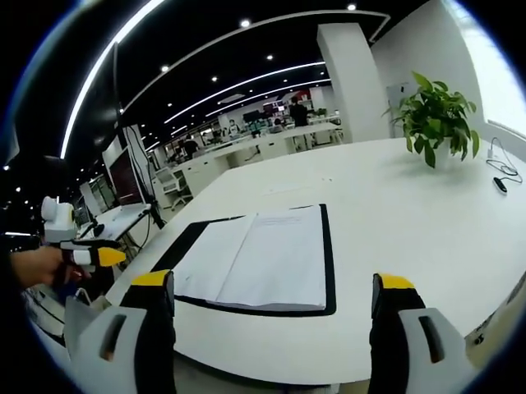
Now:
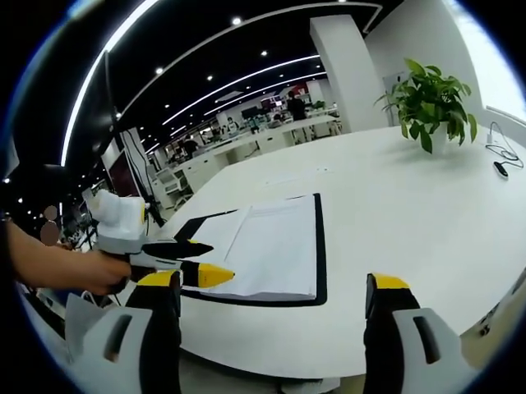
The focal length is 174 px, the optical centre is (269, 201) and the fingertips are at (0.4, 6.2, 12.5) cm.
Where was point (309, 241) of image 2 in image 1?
[317, 252]
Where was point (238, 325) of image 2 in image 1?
[246, 334]
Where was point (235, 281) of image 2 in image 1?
[243, 291]
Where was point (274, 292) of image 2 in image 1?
[284, 303]
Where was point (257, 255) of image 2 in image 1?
[265, 265]
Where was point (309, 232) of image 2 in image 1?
[317, 243]
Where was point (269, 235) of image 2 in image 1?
[276, 245]
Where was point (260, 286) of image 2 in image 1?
[270, 296]
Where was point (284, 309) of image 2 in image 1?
[294, 318]
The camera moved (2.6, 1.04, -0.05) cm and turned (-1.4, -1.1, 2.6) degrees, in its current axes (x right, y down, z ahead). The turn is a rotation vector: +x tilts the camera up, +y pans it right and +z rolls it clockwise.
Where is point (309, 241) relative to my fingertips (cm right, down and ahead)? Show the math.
In image 1: (317, 252)
Lens distortion: too large to triangulate
Depth ~ 30.7 cm
Right of the camera ~ 7.3 cm
Down from the camera ~ 7.5 cm
Offset = (right, down, depth) - fingertips = (7.3, 7.5, 30.7) - (0.4, 6.2, 12.5) = (6.9, 1.3, 18.2) cm
Between the fingers? no
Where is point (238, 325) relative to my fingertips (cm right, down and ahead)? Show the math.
In image 1: (246, 334)
Lens distortion: too large to triangulate
Depth ~ 20.6 cm
Right of the camera ~ -4.6 cm
Down from the camera ~ 18.4 cm
Offset = (right, down, depth) - fingertips = (-4.6, 18.4, 20.6) - (0.4, 6.2, 12.5) = (-5.0, 12.2, 8.1) cm
Between the fingers? no
